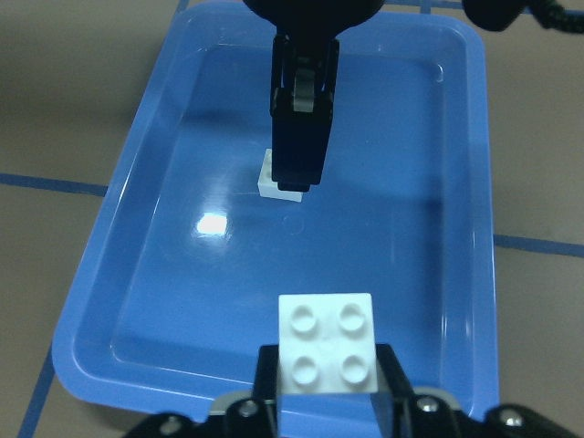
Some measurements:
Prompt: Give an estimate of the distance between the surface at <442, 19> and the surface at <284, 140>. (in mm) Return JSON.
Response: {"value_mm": 233}

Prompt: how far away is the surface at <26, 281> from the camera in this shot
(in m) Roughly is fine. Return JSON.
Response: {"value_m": 0.31}

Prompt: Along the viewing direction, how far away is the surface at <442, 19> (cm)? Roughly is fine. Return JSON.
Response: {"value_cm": 36}

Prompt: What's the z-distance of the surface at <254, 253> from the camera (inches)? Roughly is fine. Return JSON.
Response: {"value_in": 12}

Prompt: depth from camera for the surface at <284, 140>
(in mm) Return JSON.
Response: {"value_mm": 210}

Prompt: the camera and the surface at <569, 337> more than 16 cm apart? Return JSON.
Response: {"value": true}

